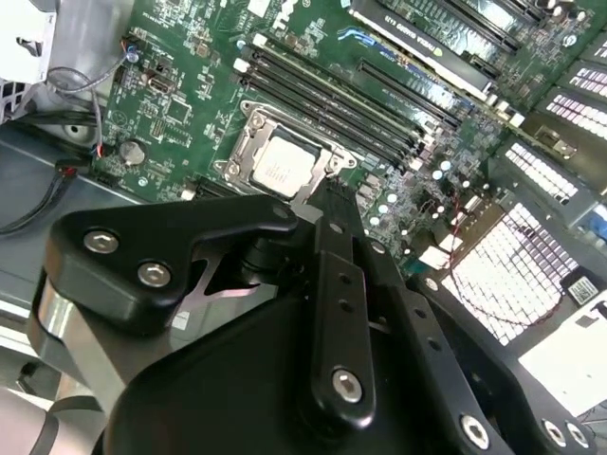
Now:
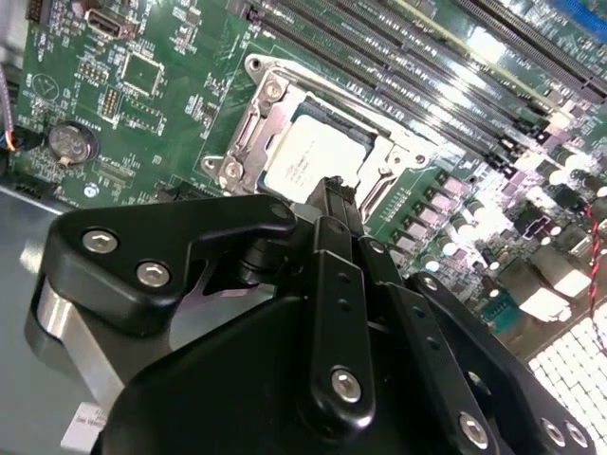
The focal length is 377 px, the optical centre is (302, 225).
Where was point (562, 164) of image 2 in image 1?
[439, 166]
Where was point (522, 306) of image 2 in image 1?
[420, 259]
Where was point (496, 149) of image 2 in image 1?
[398, 157]
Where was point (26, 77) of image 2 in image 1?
[107, 112]
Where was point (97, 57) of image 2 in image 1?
[151, 101]
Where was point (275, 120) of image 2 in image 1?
[259, 139]
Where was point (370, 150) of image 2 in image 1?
[318, 157]
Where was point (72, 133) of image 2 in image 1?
[134, 146]
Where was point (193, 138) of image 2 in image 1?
[208, 149]
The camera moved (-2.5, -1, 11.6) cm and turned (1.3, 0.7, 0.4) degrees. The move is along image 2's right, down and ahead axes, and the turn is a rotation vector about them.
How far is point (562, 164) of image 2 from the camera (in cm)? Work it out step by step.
Same point in image 1: (439, 166)
Lens distortion: small
With the camera's turn undone = (439, 166) rotated by (-1.3, -0.7, -0.4) degrees = (433, 174)
Shift in x = 433 - 562 = -129 px
Pixels from centre = 433 - 302 = 131 px
Depth = (focal length * move right - pixels from centre * move ahead) / shift = (377 * (-2.5) - 131 * 11.6) / (-129) = (-942.5 - 1519.6) / (-129) = -2462.1 / (-129) = 19.1 cm
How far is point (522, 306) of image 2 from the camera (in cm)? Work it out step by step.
Same point in image 1: (420, 259)
Lens distortion: small
With the camera's turn undone = (420, 259) rotated by (-1.3, -0.7, -0.4) degrees = (415, 267)
Shift in x = 415 - 522 = -107 px
Pixels from centre = 415 - 302 = 113 px
Depth = (focal length * move right - pixels from centre * move ahead) / shift = (377 * (-2.5) - 113 * 11.6) / (-107) = (-942.5 - 1310.8) / (-107) = -2253.3 / (-107) = 21.1 cm
